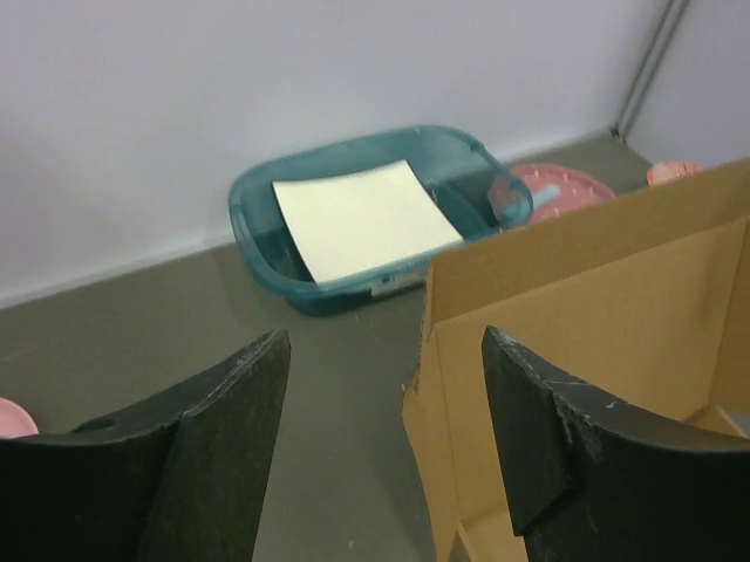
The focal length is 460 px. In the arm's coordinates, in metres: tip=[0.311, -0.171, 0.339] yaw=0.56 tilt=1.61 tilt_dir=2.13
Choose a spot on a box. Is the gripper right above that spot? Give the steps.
Box: at (626, 292)
Going straight down, the gripper lands at: (380, 560)
Gap right in the picture ≈ 0.171 m
Gap up in the picture ≈ 0.125 m
Picture right, in the arm's axes = (cos(yaw), sin(yaw)) = (cos(0.56), sin(0.56)) = (0.847, 0.531)
Picture up, in the arm's axes = (-sin(yaw), cos(yaw)) = (-0.531, 0.847)
Move = gap right * picture right + gap up * picture up = 0.171 * (0.847, 0.531) + 0.125 * (-0.531, 0.847) = (0.078, 0.197) m
Target = tip + move = (0.311, -0.171) + (0.078, 0.197) = (0.389, 0.026) m
Distance to move = sqrt(0.078^2 + 0.197^2) = 0.212 m
Lined up (within 0.02 m)? 0.212 >= 0.02, so no
